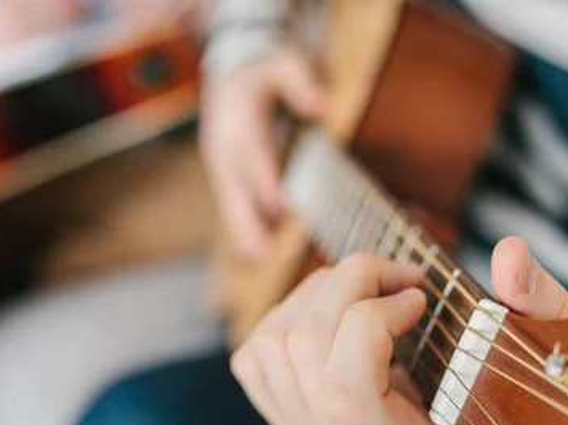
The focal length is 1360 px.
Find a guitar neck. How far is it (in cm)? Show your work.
Position in the image: (381, 235)
Endpoints: (298, 139), (455, 350)
Apparent span = sqrt((455 - 298)**2 + (350 - 139)**2) = 263 px
True span ~ 9.3 cm
Distance = focal length * true span / apparent span = 1360 * 9.3 / 263 = 48.1 cm
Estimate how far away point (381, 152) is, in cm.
57.0
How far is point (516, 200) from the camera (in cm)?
57.6
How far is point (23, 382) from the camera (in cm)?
67.1
